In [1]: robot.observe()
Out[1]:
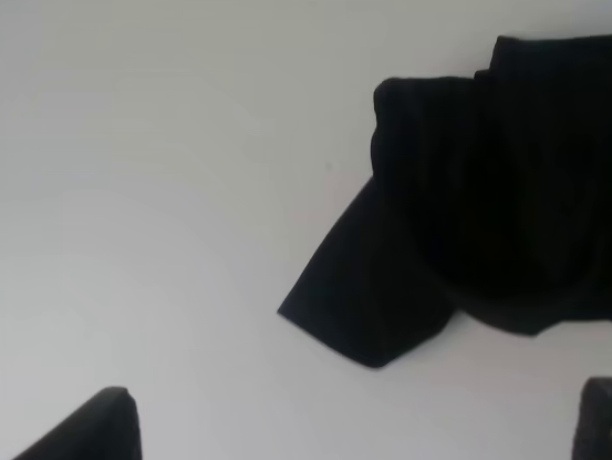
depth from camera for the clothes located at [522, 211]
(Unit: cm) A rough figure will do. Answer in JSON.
{"estimate_cm": 37}
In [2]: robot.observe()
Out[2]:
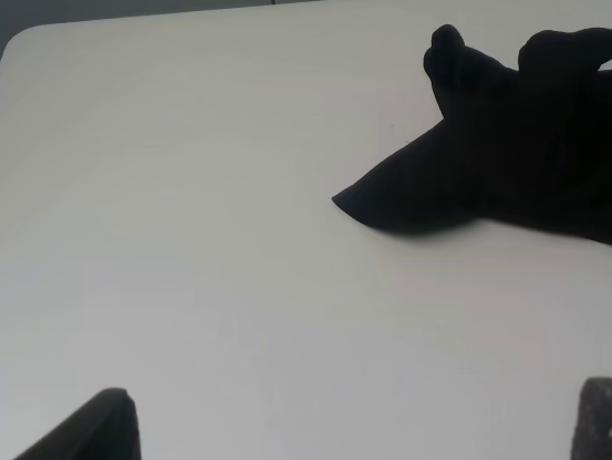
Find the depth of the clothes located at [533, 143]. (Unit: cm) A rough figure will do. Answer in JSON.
{"estimate_cm": 47}
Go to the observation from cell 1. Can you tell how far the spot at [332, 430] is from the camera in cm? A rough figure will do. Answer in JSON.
{"estimate_cm": 39}
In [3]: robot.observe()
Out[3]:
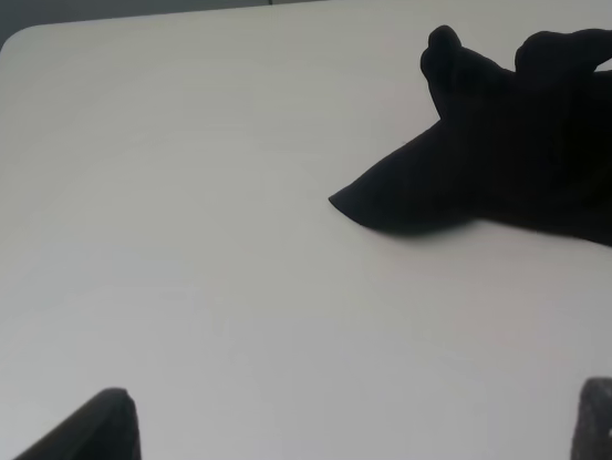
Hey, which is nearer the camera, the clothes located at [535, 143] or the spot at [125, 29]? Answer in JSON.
{"estimate": "clothes located at [535, 143]"}
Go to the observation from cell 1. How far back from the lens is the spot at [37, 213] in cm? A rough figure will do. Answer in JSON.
{"estimate_cm": 41}
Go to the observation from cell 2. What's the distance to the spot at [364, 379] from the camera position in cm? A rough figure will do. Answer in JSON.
{"estimate_cm": 41}
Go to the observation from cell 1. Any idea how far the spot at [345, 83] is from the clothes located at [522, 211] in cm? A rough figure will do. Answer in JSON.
{"estimate_cm": 13}
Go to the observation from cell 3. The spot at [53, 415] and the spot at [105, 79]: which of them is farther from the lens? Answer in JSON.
{"estimate": "spot at [105, 79]"}
